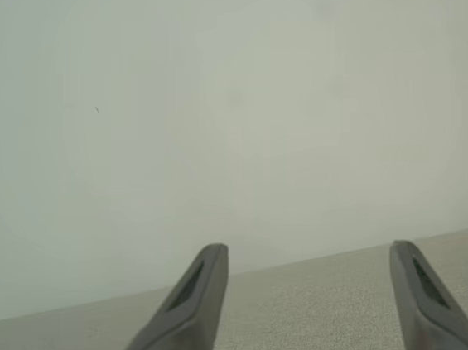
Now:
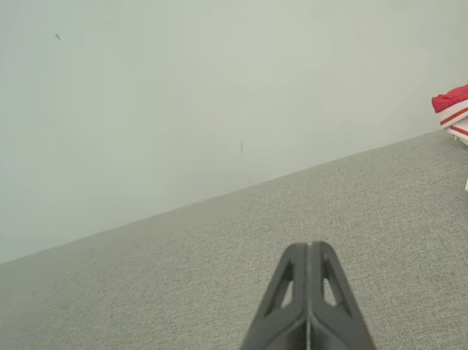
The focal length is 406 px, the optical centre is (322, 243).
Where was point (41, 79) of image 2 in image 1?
[78, 149]
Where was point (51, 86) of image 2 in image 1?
[87, 155]
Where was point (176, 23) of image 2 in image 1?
[210, 111]
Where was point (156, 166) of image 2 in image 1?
[175, 236]
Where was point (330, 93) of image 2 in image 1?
[347, 184]
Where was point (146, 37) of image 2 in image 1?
[180, 121]
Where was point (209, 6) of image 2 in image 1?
[241, 98]
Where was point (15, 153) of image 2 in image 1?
[43, 212]
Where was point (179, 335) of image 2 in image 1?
out of view
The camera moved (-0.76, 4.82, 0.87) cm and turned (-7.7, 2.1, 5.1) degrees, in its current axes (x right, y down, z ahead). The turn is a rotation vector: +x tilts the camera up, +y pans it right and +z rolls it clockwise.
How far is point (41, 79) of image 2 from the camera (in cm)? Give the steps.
Same point in image 1: (78, 149)
Lens distortion: too large to triangulate
Depth by eye ≈ 61.1 cm
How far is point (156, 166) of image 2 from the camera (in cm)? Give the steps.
Same point in image 1: (175, 236)
Lens distortion: small
Corrected for the turn = (175, 236) rotated by (7.7, -2.1, -5.1) degrees = (154, 195)
Parallax in y = 195 − 166 = 29 px
Pixels from centre = 195 − 243 = -48 px
Depth = (focal length × move down − pixels from centre × move ahead) / parallax = (406 × 4.82 − (-48) × 0.87) / 29 = (1956.92 − (-41.76)) / 29 = 1998.68 / 29 = 68.9 cm
